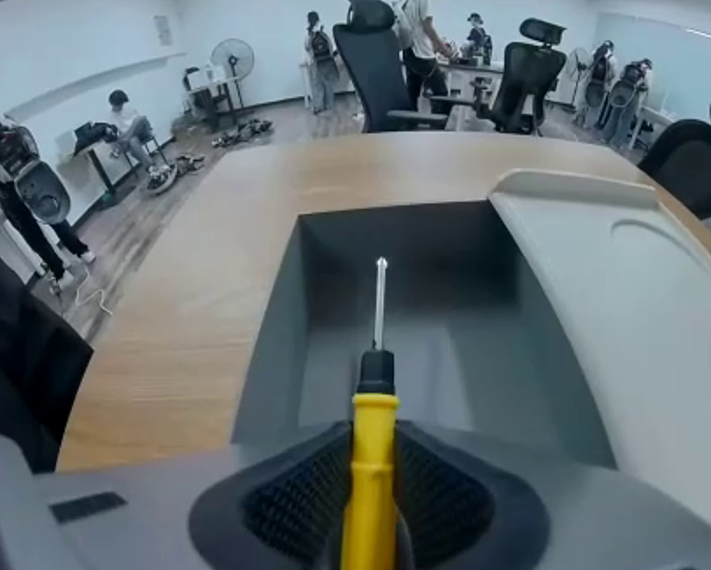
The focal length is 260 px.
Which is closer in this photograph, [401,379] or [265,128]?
[401,379]

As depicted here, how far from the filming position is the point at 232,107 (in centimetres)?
365.2

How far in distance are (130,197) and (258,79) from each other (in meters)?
3.001

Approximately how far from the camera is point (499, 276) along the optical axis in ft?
0.597

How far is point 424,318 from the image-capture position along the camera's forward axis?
0.171 m

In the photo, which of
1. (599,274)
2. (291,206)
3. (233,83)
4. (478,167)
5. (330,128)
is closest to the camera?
(599,274)

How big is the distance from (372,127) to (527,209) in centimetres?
124.6

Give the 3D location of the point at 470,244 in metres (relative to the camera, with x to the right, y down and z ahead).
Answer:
(0.079, -0.028, 0.171)

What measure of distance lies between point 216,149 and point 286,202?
350.7 cm

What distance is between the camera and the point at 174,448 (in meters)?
0.129

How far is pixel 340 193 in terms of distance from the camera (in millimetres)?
300

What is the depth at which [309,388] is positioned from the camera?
153 mm

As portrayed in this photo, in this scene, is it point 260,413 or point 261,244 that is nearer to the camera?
point 260,413

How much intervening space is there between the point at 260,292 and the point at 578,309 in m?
0.208

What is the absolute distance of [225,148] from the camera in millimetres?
2929

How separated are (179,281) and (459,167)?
36.4 centimetres

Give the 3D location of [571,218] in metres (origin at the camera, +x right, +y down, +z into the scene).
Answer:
(0.124, -0.039, 0.123)

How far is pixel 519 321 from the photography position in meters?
0.156

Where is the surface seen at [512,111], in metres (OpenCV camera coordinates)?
(1.212, -1.373, 1.650)

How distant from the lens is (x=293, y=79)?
3.905m

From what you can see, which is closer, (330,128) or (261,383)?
(261,383)

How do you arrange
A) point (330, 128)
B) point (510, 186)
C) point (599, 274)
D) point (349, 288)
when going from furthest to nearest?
point (330, 128) → point (349, 288) → point (510, 186) → point (599, 274)

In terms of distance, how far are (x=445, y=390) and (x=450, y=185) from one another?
25.0cm
